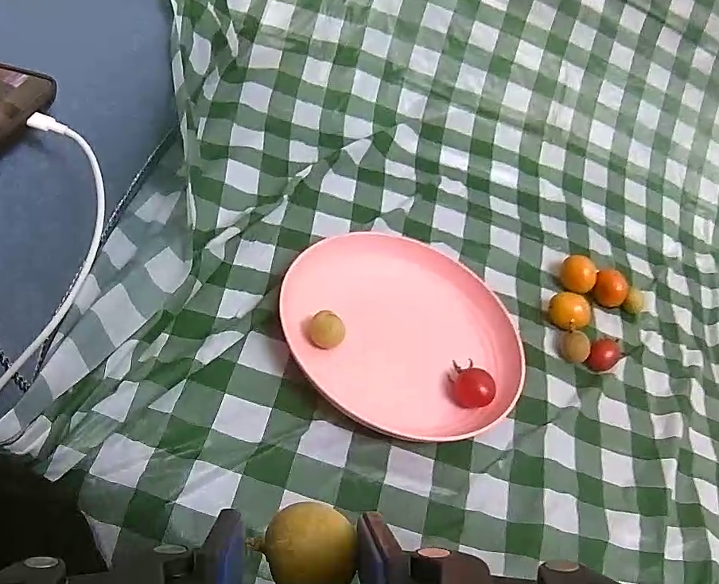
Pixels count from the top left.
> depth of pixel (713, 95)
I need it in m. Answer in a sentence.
It's roughly 0.689 m from the lens.
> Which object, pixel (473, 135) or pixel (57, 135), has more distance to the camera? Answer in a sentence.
I think pixel (473, 135).
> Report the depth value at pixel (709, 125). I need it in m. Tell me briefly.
About 0.699 m from the camera.
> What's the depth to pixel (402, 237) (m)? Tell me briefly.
Close to 0.505 m.
